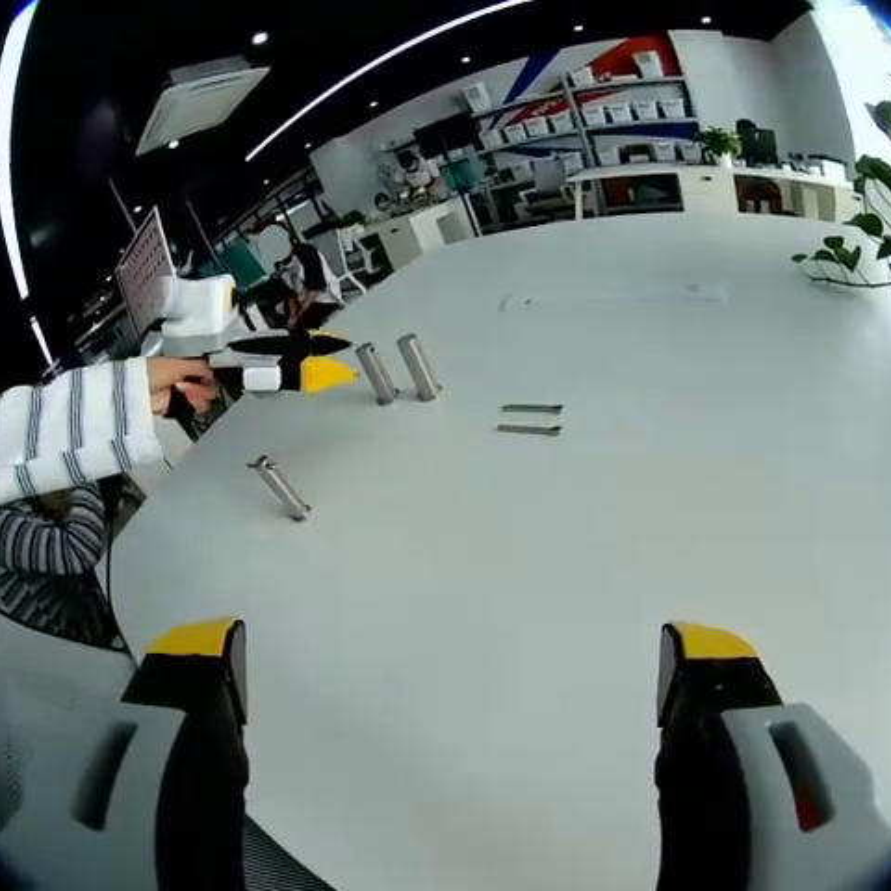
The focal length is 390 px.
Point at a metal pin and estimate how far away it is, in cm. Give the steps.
Position in the image: (411, 348)
Edges: (406, 334), (432, 398)
Apparent span = √((432 − 406)² + (398 − 334)²) = 69 px
Actual span ≈ 6.7 cm
Depth = focal length × actual span / apparent span = 390 × 6.7 / 69 = 37.9 cm
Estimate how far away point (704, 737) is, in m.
0.046
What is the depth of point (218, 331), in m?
0.293
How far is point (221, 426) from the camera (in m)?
0.587
